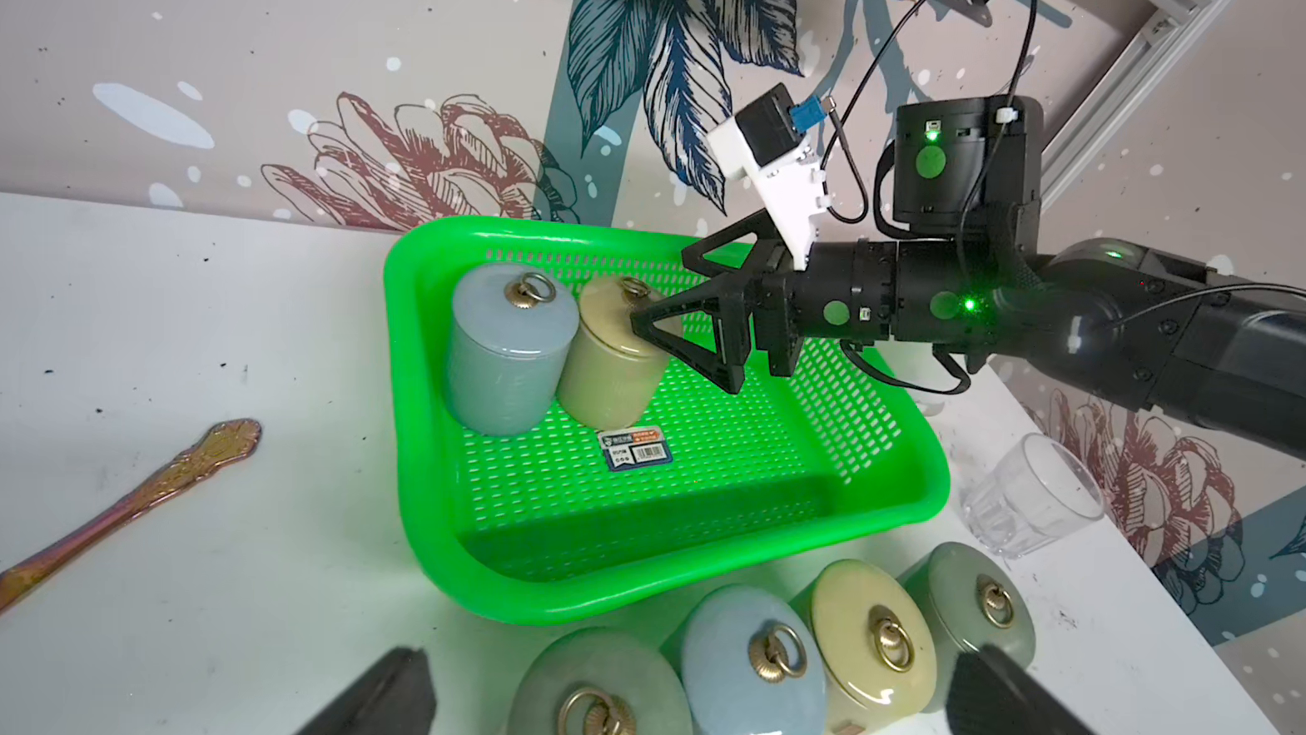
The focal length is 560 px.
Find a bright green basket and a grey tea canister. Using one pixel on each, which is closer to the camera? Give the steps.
Bright green basket: pixel (806, 463), depth ≈ 50.3 cm
Grey tea canister: pixel (513, 331), depth ≈ 34.6 cm
Compare the depths: 34.6 < 50.3
Closer to the camera: grey tea canister
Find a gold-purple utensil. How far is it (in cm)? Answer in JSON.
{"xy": [230, 442], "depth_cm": 32.6}
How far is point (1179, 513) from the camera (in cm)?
65.8
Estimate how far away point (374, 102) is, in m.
0.461
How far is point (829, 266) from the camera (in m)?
0.332
